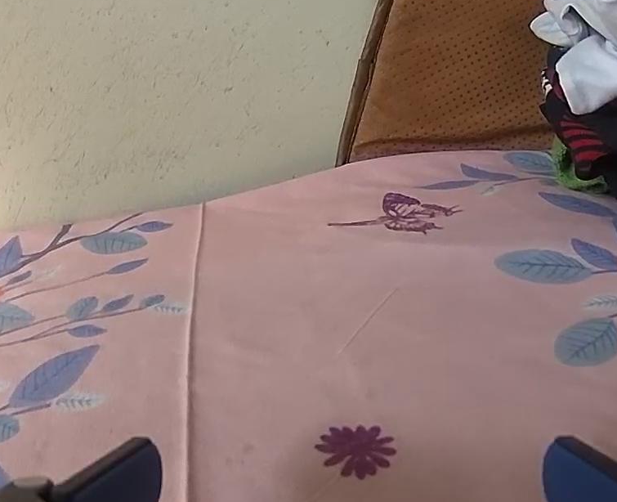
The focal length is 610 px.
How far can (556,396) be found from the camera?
0.21 meters

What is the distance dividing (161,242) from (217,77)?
12.5 cm

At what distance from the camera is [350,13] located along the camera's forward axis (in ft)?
1.38

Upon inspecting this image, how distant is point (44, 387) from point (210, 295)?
9.8 cm

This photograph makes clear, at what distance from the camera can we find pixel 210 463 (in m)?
0.20

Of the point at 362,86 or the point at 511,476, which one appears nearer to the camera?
the point at 511,476

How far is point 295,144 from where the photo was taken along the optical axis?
1.487 ft

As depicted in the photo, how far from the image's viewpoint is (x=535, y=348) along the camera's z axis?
0.23 meters

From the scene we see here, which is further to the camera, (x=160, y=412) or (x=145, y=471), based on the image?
(x=160, y=412)

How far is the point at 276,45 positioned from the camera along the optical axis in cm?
42.0

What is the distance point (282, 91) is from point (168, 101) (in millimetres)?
82

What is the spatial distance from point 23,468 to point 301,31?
33.8cm

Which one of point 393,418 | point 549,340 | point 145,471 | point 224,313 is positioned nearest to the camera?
point 145,471

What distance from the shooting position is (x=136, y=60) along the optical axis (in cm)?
40.3

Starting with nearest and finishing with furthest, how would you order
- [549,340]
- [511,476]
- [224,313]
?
1. [511,476]
2. [549,340]
3. [224,313]

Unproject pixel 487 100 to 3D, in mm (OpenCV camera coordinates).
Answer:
(135, -117, 443)

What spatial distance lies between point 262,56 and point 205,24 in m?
0.05

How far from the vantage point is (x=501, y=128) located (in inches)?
17.81

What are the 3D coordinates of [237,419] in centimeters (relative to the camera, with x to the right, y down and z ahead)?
(-2.7, 6.2, 21.7)

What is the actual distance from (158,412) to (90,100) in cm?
26.7

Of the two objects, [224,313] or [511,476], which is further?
[224,313]

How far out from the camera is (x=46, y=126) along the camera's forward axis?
406mm

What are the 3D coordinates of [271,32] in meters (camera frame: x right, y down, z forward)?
(-0.028, -0.156, 0.415)
